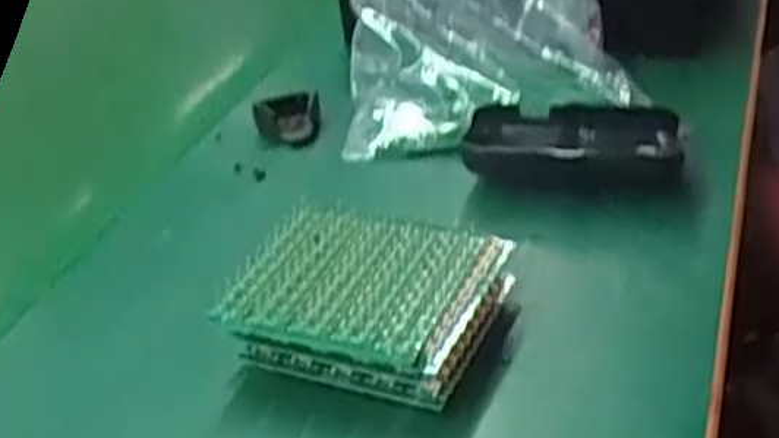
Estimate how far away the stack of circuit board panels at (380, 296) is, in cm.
41.1
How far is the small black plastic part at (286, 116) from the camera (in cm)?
57.9
